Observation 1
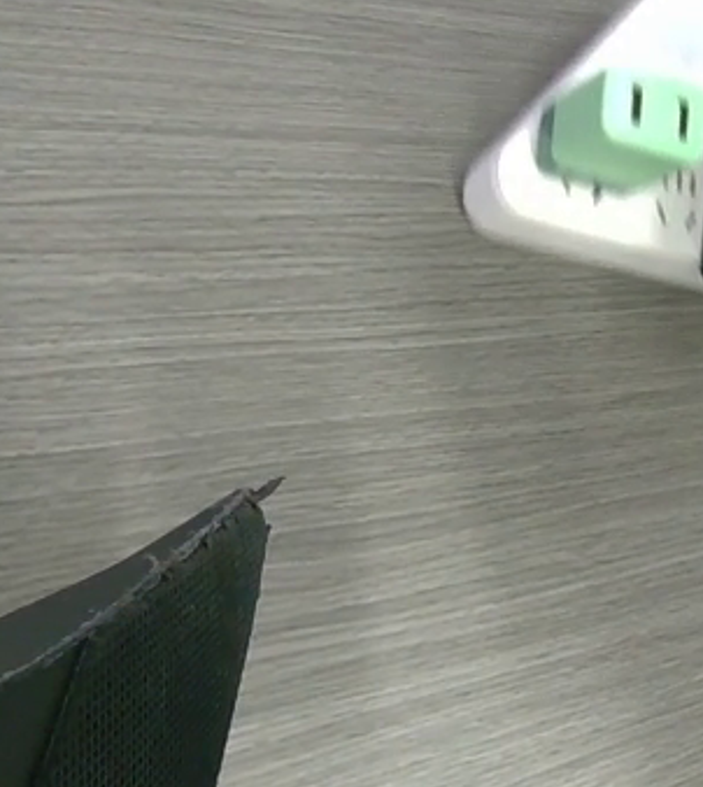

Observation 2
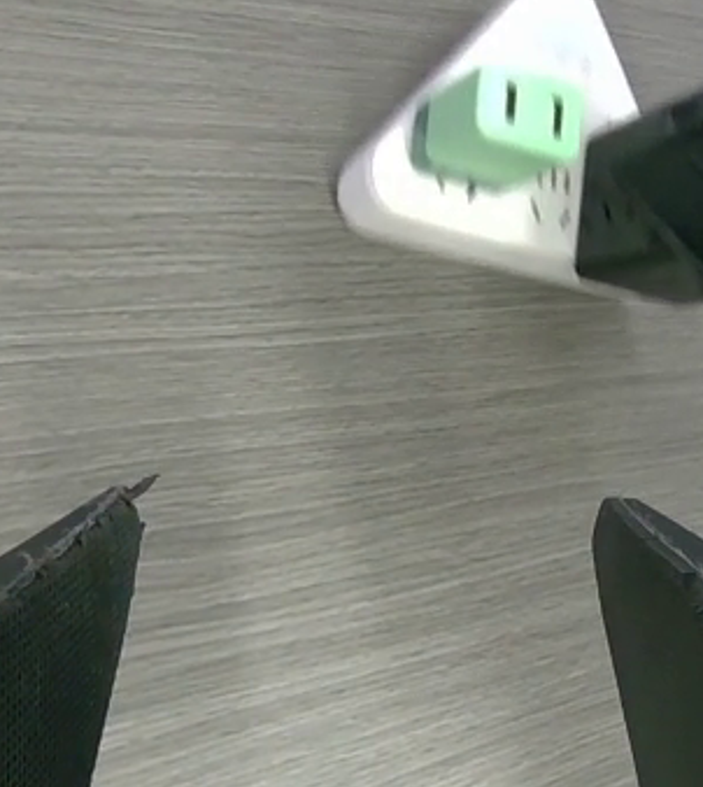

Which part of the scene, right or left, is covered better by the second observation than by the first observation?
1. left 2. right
2.

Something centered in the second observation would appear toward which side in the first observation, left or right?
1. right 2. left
1.

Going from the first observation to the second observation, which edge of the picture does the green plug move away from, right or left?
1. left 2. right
2.

